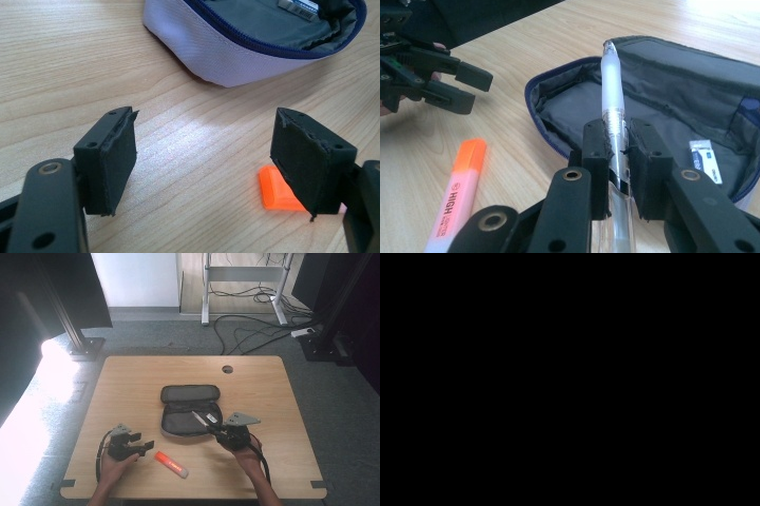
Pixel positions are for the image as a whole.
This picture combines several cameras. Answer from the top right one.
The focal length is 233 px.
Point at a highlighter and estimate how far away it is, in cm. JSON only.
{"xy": [459, 189], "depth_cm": 20.0}
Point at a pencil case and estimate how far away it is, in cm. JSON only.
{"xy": [713, 97], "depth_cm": 21.5}
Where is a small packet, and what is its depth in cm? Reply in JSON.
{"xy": [706, 159], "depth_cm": 18.4}
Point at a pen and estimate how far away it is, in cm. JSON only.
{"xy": [612, 81], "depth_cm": 11.1}
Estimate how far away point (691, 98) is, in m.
0.232
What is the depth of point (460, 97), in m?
0.221
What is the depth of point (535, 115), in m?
0.216
